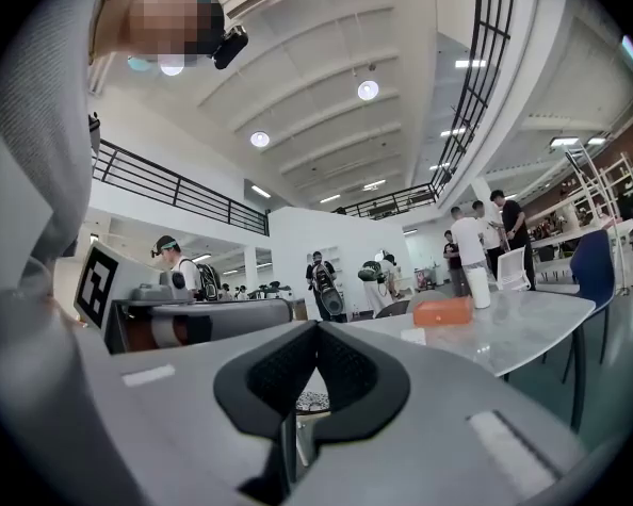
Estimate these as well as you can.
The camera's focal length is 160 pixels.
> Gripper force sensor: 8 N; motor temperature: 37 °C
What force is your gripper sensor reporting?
8 N
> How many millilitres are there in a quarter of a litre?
250 millilitres
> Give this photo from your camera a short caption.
Gripper's view of a busy, high-ceilinged workspace
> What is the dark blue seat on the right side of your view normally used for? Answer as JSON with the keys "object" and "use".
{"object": "chair", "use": "sitting on"}
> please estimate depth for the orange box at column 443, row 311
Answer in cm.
54
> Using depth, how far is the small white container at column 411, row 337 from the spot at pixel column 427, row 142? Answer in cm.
810
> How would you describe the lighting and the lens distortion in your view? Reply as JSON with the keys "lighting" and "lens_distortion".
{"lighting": "bright indoor lighting from ceiling lamps", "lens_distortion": "strong, fisheye-like curving"}
